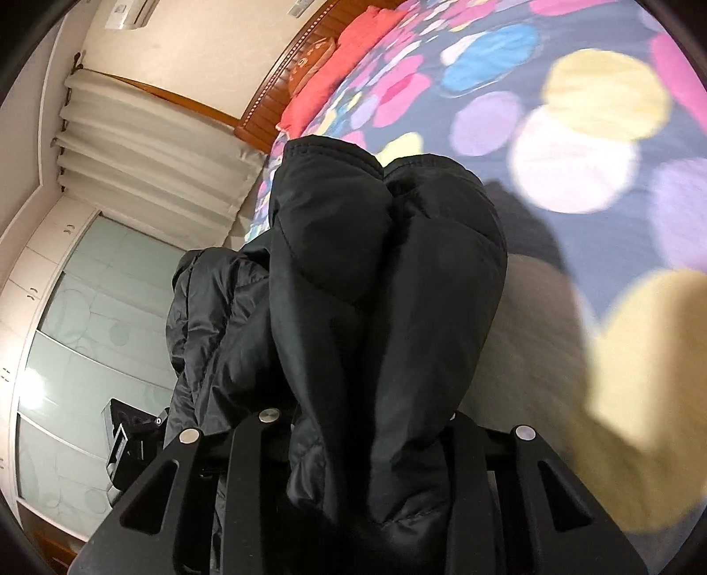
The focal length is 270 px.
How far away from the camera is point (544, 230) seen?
0.112m

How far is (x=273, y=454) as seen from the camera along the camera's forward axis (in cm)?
7.2

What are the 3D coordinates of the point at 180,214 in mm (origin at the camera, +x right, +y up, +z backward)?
(-1549, 736, -1956)

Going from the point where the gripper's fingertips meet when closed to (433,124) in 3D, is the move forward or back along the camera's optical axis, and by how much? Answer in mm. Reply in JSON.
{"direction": "forward", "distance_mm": 99}

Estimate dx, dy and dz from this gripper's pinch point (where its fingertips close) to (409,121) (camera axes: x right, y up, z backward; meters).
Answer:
(0.062, 0.248, -0.144)

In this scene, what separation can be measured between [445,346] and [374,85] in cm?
60.0

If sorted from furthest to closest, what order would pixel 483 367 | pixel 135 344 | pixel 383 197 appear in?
pixel 135 344
pixel 483 367
pixel 383 197

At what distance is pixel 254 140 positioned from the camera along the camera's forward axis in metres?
1.566

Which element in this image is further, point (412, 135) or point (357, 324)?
point (412, 135)

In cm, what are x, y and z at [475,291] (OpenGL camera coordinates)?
(3.8, 0.2, -8.1)

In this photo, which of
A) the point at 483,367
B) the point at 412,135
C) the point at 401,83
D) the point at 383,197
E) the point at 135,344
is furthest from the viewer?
the point at 135,344

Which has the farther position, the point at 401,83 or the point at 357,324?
the point at 401,83

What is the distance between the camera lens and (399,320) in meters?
0.078

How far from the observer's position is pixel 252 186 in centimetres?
193.0

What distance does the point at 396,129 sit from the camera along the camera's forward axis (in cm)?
29.5

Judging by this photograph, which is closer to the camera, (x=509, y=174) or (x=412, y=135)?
(x=509, y=174)

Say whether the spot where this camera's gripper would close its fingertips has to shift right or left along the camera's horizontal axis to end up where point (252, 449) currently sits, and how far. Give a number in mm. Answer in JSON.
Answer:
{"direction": "left", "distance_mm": 32}

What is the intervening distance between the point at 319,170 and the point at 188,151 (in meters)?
2.144

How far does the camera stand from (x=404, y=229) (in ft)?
0.297

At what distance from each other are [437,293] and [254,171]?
209.1 centimetres

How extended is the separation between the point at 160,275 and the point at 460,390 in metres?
2.662

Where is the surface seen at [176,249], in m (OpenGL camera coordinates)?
(-1.783, 0.485, -2.262)

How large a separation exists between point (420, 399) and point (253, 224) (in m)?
1.184

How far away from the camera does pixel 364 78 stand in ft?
1.872

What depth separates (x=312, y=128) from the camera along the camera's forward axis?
3.000 ft

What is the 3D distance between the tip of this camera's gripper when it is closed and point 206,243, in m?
2.656

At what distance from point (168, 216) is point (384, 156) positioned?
2449 millimetres
